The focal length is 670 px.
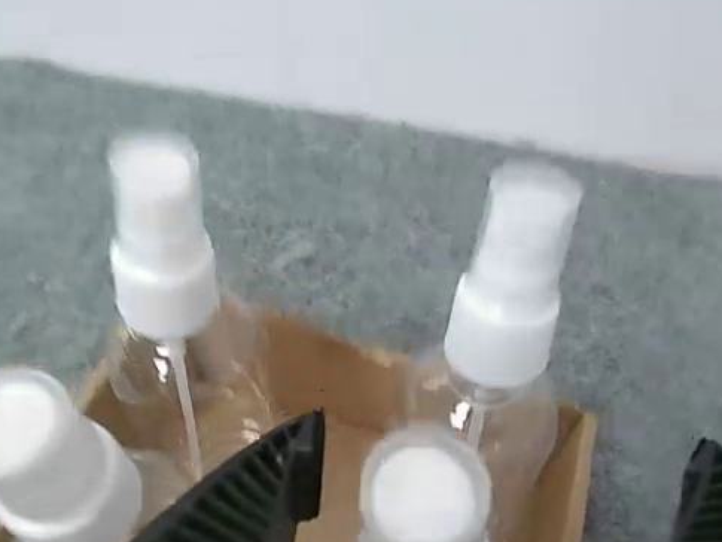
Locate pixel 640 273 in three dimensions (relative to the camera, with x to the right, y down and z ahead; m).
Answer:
(0.147, 0.001, 0.346)

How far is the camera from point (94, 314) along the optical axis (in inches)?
12.67

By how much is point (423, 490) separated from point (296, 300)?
9.11 inches

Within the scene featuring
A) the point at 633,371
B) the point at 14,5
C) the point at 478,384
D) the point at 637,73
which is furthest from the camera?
the point at 14,5

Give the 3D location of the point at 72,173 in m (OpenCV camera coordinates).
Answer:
(-0.162, -0.055, 0.392)

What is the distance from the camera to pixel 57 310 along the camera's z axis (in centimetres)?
32.3

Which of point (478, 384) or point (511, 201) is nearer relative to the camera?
point (511, 201)

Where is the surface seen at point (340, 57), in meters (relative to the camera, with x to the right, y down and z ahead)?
(-0.012, -0.128, 0.410)

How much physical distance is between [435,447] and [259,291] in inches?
9.24

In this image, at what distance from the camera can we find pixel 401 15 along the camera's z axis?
0.38 meters

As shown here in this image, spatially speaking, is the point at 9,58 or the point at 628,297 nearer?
the point at 628,297

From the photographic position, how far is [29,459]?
0.11 meters

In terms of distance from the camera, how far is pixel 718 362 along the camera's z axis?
30.9 cm

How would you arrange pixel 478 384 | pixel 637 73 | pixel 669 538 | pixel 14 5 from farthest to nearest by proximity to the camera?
pixel 14 5 > pixel 637 73 > pixel 669 538 > pixel 478 384

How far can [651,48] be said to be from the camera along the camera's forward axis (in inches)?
14.10

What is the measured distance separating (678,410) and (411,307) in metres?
0.13

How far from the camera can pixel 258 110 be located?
43.6cm

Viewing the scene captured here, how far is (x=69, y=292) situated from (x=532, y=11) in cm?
27.7

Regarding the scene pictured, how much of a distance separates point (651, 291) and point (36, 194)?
0.33 m

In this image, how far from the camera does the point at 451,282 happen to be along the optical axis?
0.34m

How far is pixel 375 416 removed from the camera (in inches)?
10.54

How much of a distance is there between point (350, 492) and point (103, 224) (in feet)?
0.66

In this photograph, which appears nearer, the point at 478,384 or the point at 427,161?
the point at 478,384
